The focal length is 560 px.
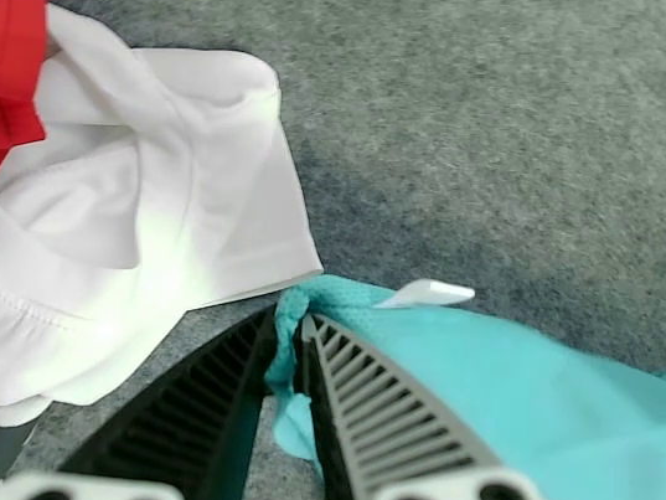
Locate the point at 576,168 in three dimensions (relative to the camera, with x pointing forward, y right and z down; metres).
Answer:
(0.256, 0.107, -0.036)

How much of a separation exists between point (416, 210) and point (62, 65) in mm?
147

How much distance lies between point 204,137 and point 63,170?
0.163 feet

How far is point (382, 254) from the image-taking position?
0.234m

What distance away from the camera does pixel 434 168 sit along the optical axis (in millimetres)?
243

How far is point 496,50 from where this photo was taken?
254 millimetres

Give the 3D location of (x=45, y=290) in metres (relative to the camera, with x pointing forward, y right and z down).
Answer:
(0.171, -0.089, 0.013)

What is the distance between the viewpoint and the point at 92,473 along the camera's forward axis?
0.079 meters

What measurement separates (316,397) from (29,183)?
0.134 m

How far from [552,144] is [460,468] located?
0.205 metres

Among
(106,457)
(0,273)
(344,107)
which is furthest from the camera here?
(344,107)

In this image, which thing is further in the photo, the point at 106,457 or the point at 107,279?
the point at 107,279

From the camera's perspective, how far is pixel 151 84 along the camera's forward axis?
20.0 cm

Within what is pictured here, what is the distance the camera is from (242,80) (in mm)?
213

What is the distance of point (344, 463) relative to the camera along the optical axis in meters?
0.086

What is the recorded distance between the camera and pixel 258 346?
11.8cm

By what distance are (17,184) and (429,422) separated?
0.515ft

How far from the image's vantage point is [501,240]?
0.244m

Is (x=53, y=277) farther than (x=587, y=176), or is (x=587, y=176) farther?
(x=587, y=176)

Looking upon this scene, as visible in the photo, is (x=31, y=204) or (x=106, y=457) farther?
(x=31, y=204)

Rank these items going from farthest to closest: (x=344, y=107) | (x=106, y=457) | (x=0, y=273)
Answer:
(x=344, y=107), (x=0, y=273), (x=106, y=457)

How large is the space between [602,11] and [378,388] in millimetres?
249

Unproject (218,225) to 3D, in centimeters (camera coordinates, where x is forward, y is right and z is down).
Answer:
(20.6, -4.2, -0.9)
